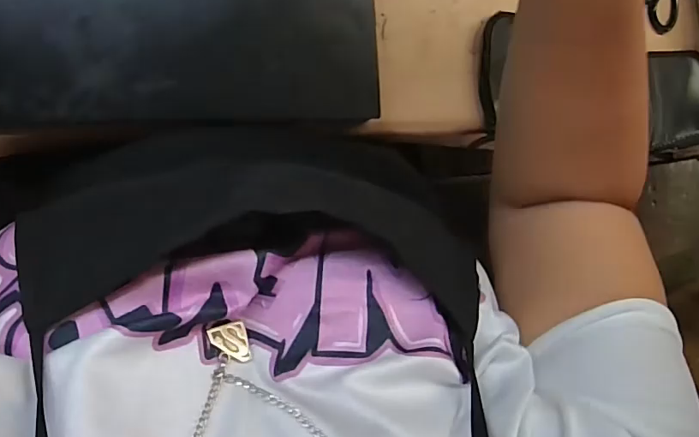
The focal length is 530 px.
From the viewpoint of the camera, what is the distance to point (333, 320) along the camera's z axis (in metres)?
0.233

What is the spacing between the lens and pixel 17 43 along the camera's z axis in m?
0.303

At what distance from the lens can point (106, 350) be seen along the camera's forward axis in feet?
0.610

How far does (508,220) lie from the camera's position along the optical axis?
1.097 ft

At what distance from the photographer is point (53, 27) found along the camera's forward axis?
31.0 centimetres
